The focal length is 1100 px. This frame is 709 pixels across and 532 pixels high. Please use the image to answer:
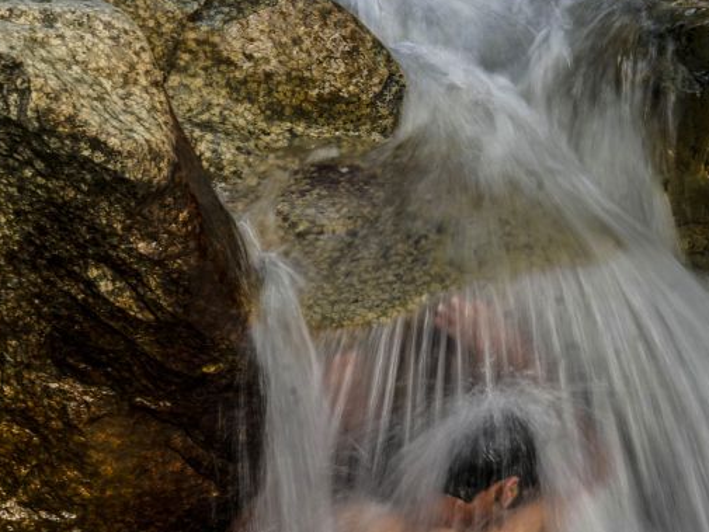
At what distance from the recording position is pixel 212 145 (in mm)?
4082

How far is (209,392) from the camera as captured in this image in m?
3.55

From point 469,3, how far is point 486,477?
309cm

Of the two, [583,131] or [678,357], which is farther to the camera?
[583,131]

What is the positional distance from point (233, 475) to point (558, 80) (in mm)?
2301

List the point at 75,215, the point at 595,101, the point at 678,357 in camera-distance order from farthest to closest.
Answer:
1. the point at 595,101
2. the point at 678,357
3. the point at 75,215

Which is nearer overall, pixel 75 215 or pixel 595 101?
pixel 75 215

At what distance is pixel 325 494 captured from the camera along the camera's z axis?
12.0 feet

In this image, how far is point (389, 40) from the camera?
5437 mm

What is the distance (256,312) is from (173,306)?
320 mm

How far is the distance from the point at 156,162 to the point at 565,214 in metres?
1.62

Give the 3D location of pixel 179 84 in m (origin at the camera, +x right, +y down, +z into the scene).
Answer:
(-0.58, -0.62, 4.09)

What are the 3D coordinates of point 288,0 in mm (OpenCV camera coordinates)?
(-218, -956, 4244)

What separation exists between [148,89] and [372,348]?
105 centimetres

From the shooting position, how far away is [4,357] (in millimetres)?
3409

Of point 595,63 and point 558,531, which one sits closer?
point 558,531

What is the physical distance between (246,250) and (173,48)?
80cm

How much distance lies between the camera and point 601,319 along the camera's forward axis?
3.85 m

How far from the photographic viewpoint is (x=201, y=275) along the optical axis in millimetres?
3384

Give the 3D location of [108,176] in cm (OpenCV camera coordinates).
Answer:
(-64, -23, 318)

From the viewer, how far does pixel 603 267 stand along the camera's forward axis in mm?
3945

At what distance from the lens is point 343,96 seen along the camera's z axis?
4290 mm

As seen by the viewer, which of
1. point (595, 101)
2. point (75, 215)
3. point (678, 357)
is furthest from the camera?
point (595, 101)
